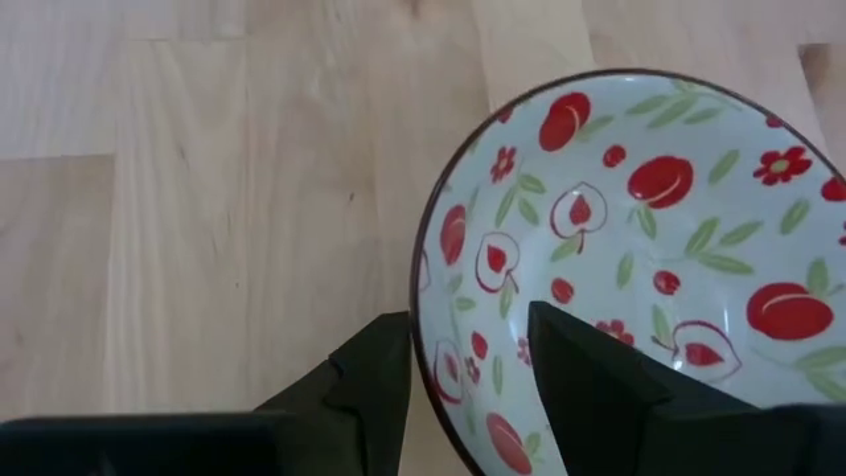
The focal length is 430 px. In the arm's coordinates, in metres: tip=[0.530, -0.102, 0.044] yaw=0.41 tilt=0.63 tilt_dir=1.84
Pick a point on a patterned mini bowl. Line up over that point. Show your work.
Patterned mini bowl: at (636, 205)
Going straight down, the gripper lands at: (460, 320)
Gap right in the image: about 0.056 m
Gap up in the image: about 0.036 m
Image right, in the arm's axes = (cos(yaw), sin(yaw)) = (cos(0.41), sin(0.41)) = (0.917, 0.399)
Image up, in the arm's axes = (-sin(yaw), cos(yaw)) = (-0.399, 0.917)
Move = gap right * image right + gap up * image up = 0.056 * (0.917, 0.399) + 0.036 * (-0.399, 0.917) = (0.037, 0.055) m
Goal = tip + move = (0.530, -0.102) + (0.037, 0.055) = (0.567, -0.047) m
Length of the move = sqrt(0.037^2 + 0.055^2) = 0.066 m
Lined up to begin with (within 0.02 m)? 0.066 >= 0.02, so no
